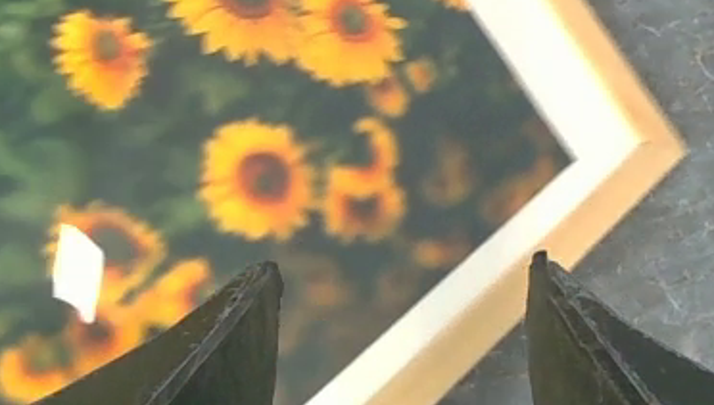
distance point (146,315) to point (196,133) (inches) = 3.2
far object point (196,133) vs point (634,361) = point (196,133)
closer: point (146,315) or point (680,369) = point (680,369)
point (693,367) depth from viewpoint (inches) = 3.7
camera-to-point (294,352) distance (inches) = 14.9
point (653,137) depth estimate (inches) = 18.2
